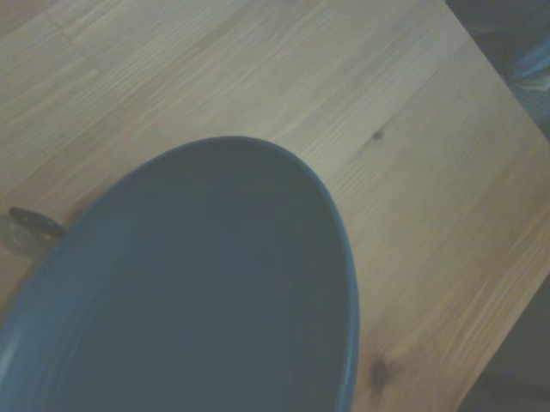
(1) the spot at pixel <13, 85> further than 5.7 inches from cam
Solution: Yes
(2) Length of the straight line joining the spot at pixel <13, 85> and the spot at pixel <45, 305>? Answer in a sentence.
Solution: The real-world distance between the spot at pixel <13, 85> and the spot at pixel <45, 305> is approximately 4.8 inches.
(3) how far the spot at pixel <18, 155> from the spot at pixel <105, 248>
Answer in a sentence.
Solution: The 3D distance between the spot at pixel <18, 155> and the spot at pixel <105, 248> comes to 2.9 inches.
